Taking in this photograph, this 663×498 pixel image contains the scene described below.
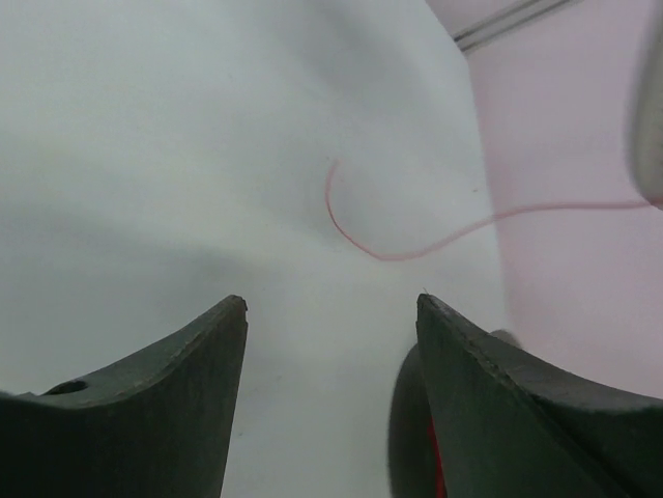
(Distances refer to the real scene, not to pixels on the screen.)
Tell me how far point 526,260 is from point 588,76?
0.947 feet

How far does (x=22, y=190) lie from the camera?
16.6 centimetres

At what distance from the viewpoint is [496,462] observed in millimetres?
75

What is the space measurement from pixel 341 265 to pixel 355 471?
0.452 feet

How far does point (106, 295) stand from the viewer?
18.2cm

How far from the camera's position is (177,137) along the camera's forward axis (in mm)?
229

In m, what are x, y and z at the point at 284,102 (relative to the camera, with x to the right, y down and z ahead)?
(-0.033, -0.102, 0.311)

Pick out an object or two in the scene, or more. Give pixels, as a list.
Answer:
- thin pinkish cable strand [398,257]

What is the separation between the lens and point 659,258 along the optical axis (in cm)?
55.9

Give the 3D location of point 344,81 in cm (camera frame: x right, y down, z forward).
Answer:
(1.1, -14.6, 38.9)

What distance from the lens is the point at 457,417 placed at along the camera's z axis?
98mm

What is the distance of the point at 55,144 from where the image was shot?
0.179 metres

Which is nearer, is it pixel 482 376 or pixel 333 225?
pixel 482 376

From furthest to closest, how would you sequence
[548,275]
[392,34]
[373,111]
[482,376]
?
1. [548,275]
2. [392,34]
3. [373,111]
4. [482,376]

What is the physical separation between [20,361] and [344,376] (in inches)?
7.57

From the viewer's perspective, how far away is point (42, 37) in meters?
0.183

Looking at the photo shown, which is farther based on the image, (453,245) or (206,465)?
(453,245)
